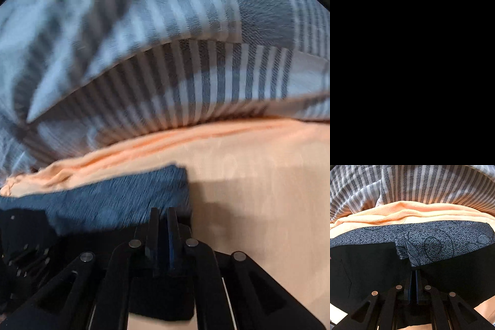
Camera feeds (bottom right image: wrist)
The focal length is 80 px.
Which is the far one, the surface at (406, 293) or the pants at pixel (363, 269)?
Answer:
pants at pixel (363, 269)
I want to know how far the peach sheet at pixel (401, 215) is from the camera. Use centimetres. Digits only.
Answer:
15.2
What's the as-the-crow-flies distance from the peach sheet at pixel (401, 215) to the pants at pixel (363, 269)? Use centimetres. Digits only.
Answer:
13.5
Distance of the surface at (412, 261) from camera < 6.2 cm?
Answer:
Nope
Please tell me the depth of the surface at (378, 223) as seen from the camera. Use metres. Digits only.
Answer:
0.153
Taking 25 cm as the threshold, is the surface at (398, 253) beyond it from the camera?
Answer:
Nope
